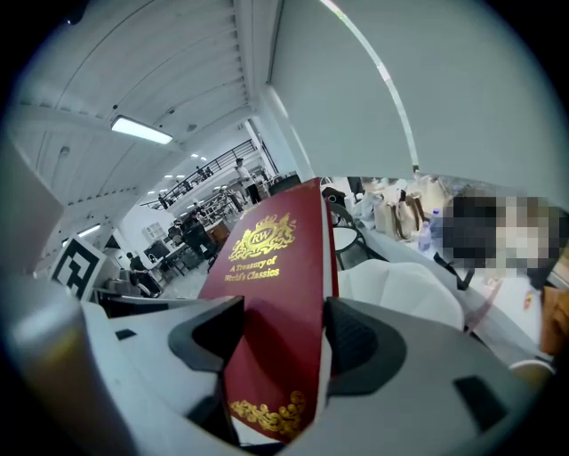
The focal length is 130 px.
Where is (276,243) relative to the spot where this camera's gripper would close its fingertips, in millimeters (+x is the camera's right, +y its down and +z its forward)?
(0, -40, 15)

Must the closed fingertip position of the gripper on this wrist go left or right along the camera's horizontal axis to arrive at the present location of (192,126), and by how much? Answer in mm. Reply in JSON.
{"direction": "left", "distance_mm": 1481}

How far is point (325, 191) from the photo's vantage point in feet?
4.961

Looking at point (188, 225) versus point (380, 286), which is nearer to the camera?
point (380, 286)

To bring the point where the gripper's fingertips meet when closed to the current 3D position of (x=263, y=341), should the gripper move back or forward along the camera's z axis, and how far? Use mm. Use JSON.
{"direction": "back", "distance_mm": 29}

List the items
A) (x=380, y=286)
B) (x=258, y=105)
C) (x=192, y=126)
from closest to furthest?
(x=380, y=286) → (x=192, y=126) → (x=258, y=105)

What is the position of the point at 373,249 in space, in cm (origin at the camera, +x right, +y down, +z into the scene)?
(80.8, 18.0, 107.0)

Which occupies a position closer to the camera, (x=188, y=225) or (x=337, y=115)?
(x=337, y=115)

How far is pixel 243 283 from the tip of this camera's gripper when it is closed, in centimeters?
3.0

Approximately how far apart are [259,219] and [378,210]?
934 mm

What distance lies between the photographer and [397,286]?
0.491m

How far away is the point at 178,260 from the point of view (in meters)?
3.598

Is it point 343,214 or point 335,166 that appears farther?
point 335,166

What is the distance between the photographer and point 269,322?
84 millimetres

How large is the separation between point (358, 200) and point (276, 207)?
4.565 ft

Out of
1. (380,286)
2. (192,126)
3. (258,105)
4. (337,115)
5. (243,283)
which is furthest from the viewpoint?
(258,105)

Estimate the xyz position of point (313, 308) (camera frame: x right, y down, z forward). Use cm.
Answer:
(1.9, 5.1, 7.9)

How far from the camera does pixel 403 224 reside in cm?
67.4

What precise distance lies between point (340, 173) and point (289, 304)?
1.574 m

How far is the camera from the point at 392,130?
0.561 metres

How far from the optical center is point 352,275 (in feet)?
2.444

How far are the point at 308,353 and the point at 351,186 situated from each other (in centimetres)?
157.0

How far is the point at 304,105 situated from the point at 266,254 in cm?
183.1

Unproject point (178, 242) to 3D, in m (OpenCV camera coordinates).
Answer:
(-3.325, 0.404, 3.579)

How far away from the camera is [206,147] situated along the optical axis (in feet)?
13.430

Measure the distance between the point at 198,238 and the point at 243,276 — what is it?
9.105 feet

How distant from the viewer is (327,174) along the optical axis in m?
1.675
